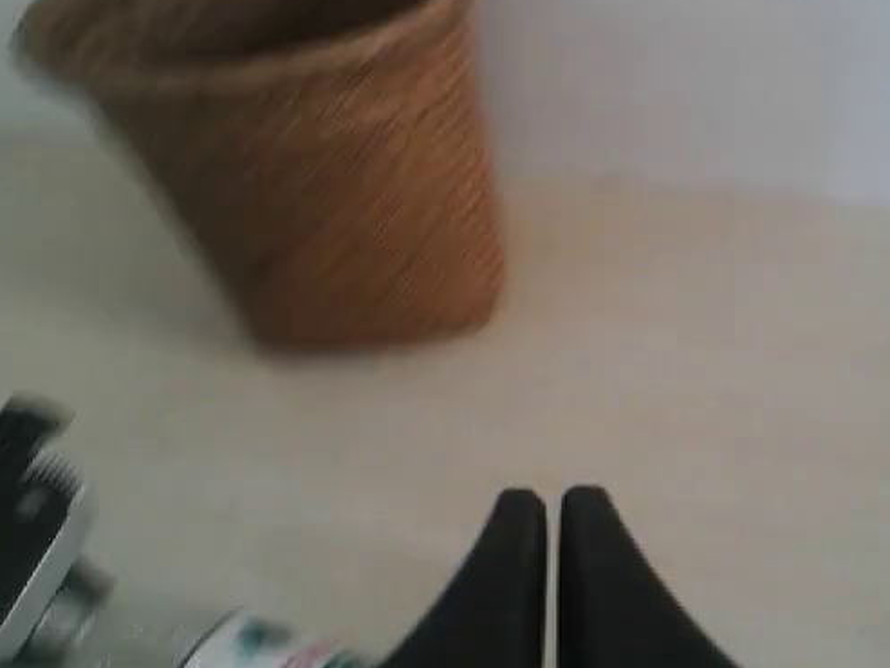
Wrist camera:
**Tell me the sideways offset of the basket at (282, 69) relative to the end effector.**
Left 12.6 cm

**On the wrist camera, does the arm need to shift up or down to be pointed dead at the basket at (282, 69)?**
Up

**Along the tool's pointing axis, how far past the tip is the basket at (282, 69)?**
33.8 cm

